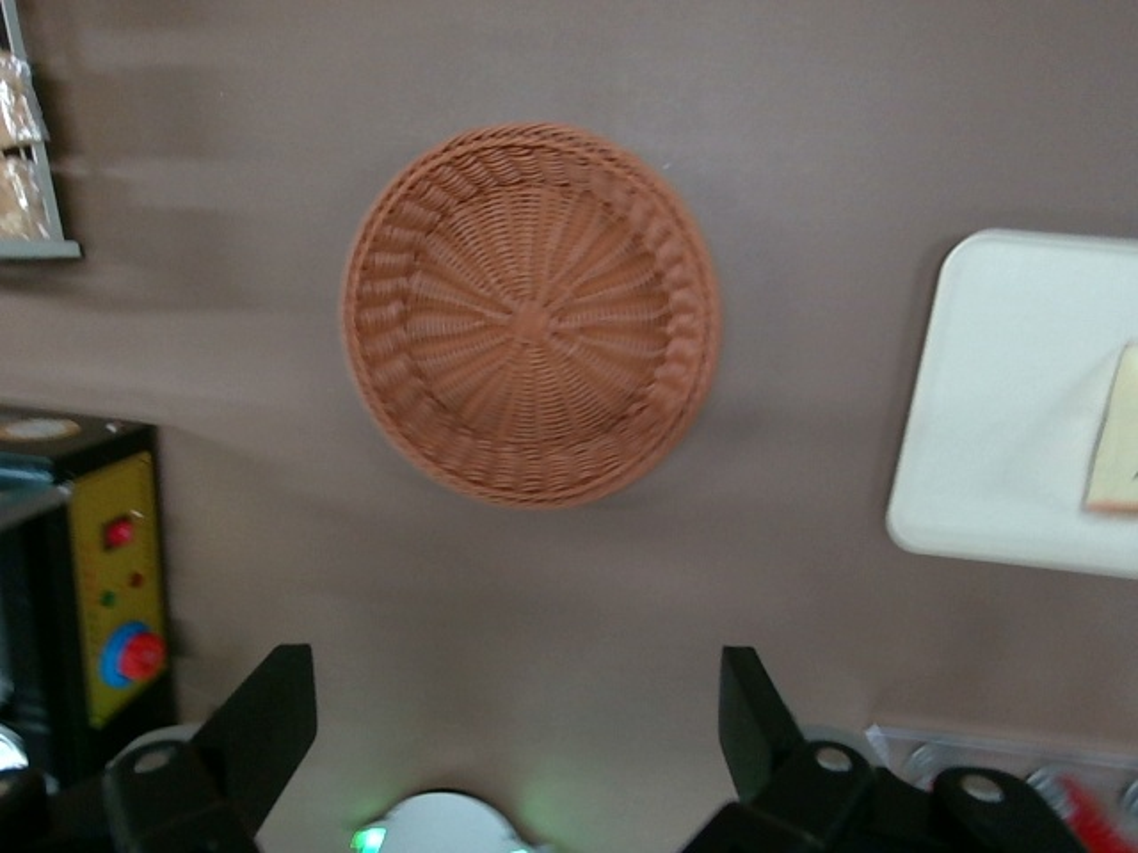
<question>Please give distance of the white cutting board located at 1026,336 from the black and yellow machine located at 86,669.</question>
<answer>81.7 centimeters</answer>
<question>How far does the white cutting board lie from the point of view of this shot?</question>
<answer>54.8 centimeters</answer>
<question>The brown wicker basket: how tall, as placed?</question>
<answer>5.6 centimeters</answer>
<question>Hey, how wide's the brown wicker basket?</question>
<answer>29.0 centimeters</answer>
